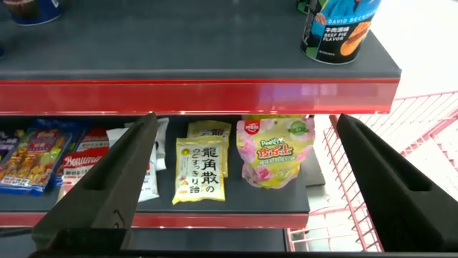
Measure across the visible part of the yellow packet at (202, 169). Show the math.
Actual size ~ 12.0 cm
Endpoints: (176, 170), (221, 169)
Apparent size = sqrt((221 - 176)**2 + (170 - 169)**2) = 45 px
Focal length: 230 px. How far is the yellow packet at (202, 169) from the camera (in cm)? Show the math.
Distance = focal length * actual size / apparent size = 230 * 12.0 / 45 = 61.3 cm
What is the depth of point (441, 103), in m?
0.535
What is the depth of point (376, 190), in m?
0.090
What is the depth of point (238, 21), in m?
0.322
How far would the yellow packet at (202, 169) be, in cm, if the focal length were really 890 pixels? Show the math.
Distance = focal length * actual size / apparent size = 890 * 12.0 / 45 = 237.3 cm
